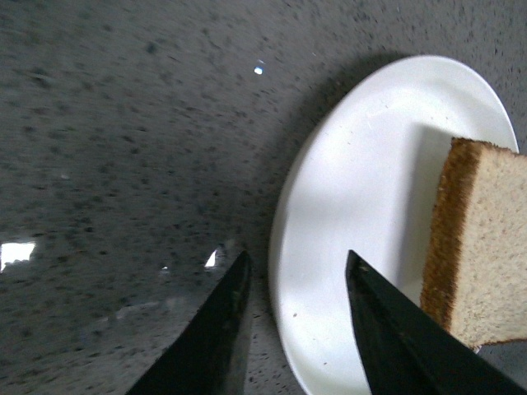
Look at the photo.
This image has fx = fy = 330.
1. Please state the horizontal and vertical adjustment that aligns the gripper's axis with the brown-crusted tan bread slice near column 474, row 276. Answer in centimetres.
right by 9.2 cm; down by 4.2 cm
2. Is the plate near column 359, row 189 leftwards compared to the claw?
no
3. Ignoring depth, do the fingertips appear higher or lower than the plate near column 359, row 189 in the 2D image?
lower
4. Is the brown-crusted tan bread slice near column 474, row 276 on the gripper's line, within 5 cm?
no
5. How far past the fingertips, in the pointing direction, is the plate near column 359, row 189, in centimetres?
5.3 cm
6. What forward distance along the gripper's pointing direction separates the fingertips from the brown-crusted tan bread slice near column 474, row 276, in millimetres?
39 mm
